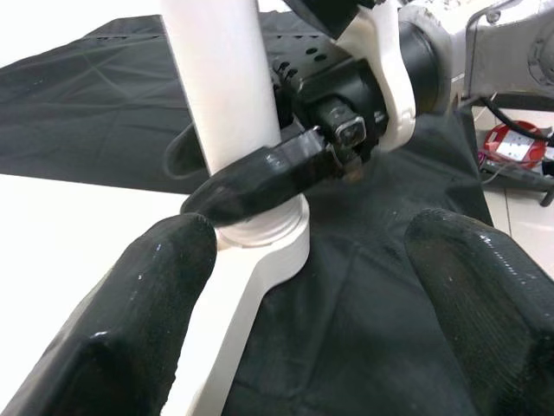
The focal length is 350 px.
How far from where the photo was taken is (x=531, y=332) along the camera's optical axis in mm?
57

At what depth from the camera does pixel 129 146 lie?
0.354m

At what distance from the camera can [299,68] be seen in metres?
0.163

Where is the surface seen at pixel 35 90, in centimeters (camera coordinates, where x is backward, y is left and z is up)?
(-50.7, 36.4, 16.8)

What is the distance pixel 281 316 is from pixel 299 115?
4.30 inches

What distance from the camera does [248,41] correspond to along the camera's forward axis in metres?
0.142

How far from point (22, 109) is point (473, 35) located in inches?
21.02

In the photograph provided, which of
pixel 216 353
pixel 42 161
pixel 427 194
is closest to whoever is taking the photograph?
pixel 216 353

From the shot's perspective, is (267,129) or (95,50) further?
(95,50)

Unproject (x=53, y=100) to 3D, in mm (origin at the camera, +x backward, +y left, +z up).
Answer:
(-468, 312, 141)

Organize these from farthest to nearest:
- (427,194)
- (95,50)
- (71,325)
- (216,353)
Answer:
(95,50)
(427,194)
(216,353)
(71,325)

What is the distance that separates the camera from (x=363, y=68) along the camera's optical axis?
15.4 centimetres

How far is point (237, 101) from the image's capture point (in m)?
0.150

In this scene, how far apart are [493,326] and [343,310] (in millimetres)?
134

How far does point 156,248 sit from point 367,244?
17.2 cm

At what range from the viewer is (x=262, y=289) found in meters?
0.200

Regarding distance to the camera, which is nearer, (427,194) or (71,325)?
(71,325)

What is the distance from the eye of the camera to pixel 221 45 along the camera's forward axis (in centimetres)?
13.8

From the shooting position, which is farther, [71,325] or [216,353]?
[216,353]

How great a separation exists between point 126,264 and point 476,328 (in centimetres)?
7.0

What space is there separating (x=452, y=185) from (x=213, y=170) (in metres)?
0.180

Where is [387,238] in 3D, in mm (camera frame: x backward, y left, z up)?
(-226, -68, -22)

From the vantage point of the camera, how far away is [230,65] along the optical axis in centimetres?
14.2
